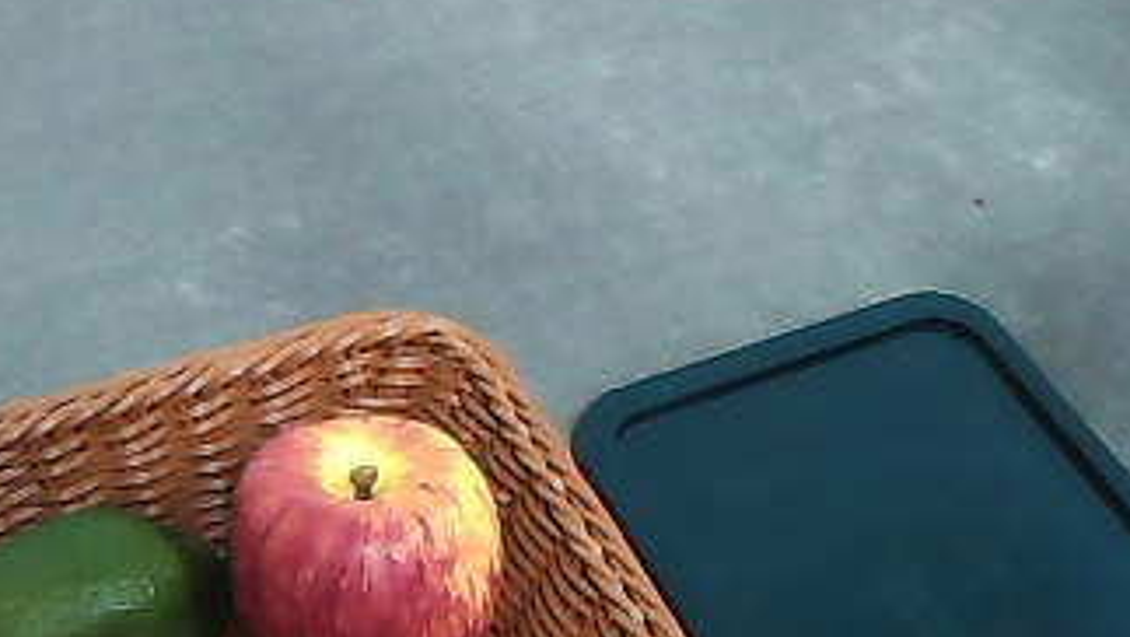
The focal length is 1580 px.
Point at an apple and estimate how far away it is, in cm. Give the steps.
Pixel: (362, 540)
Opposite edges: (232, 561), (502, 561)
Apparent size = 502 - 232 = 270 px
Actual size ≈ 6.7 cm
Depth = focal length × actual size / apparent size = 1580 × 6.7 / 270 = 39.2 cm
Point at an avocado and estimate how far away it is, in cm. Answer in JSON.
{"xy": [61, 635], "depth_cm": 38.3}
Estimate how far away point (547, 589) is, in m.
0.424
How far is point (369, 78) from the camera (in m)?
0.632
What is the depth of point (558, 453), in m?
0.432
